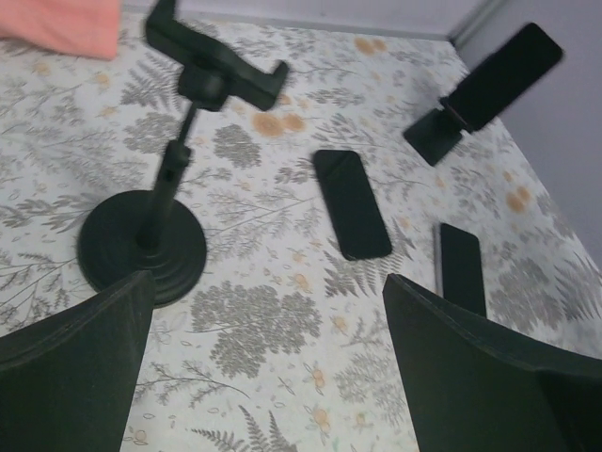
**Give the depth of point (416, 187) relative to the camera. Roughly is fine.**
The estimated depth of point (416, 187) from the camera is 58 cm.

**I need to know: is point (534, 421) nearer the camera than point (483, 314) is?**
Yes

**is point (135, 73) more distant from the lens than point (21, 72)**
Yes

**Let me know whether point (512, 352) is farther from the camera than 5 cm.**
Yes

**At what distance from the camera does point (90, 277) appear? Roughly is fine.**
Point (90, 277) sits 32 cm from the camera.

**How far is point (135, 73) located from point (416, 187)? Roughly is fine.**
Measured in 3D, the distance from point (135, 73) to point (416, 187) is 39 cm.

